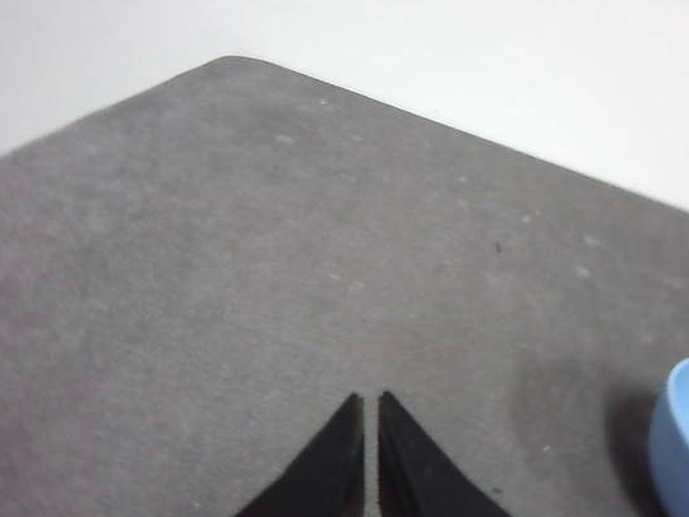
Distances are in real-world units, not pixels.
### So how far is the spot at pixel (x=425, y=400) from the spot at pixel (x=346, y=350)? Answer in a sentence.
Measured in 3D, the distance from the spot at pixel (x=425, y=400) to the spot at pixel (x=346, y=350) is 5.0 cm.

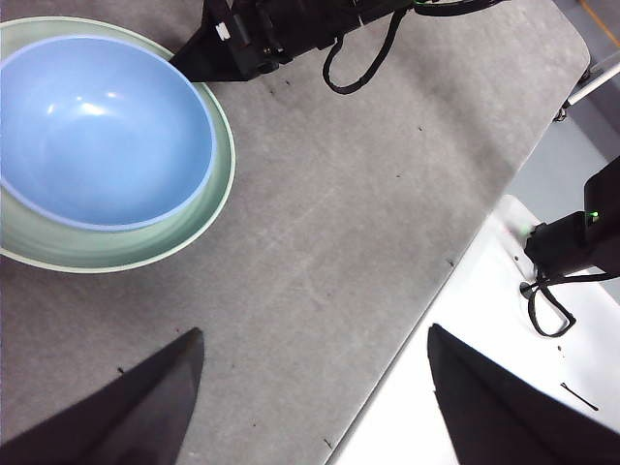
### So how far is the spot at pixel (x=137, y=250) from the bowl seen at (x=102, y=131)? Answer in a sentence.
Measured in 3D, the distance from the spot at pixel (x=137, y=250) to the bowl seen at (x=102, y=131) is 10.0 cm.

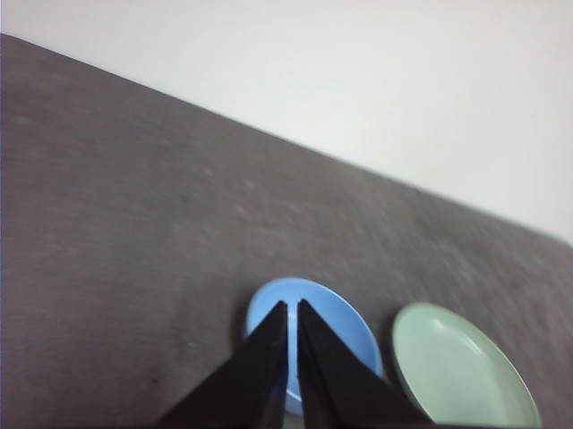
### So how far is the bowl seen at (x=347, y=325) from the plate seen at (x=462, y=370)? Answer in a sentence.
Measured in 3D, the distance from the bowl seen at (x=347, y=325) to the plate seen at (x=462, y=370) is 19.6 cm.

